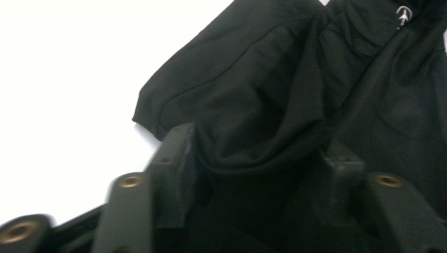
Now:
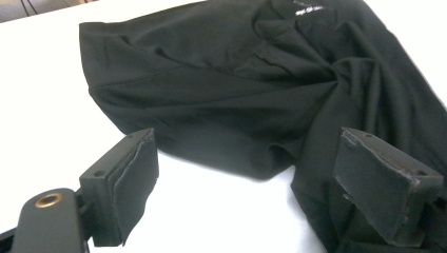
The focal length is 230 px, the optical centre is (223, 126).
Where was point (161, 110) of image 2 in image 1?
moved
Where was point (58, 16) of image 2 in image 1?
out of view
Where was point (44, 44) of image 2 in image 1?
out of view
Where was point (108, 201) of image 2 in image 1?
on the gripper
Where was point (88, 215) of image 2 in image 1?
on the gripper
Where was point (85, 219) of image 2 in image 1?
on the gripper
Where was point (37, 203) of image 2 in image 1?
on the gripper
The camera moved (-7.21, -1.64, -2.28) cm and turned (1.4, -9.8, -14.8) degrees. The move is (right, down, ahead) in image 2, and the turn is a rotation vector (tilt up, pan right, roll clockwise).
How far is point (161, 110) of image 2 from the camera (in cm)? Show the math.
Match in image 1: it moved, so can't triangulate
Estimated depth: about 18.7 cm
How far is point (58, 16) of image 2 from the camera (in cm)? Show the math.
Match in image 1: out of view, so can't triangulate
Estimated depth: about 28.9 cm
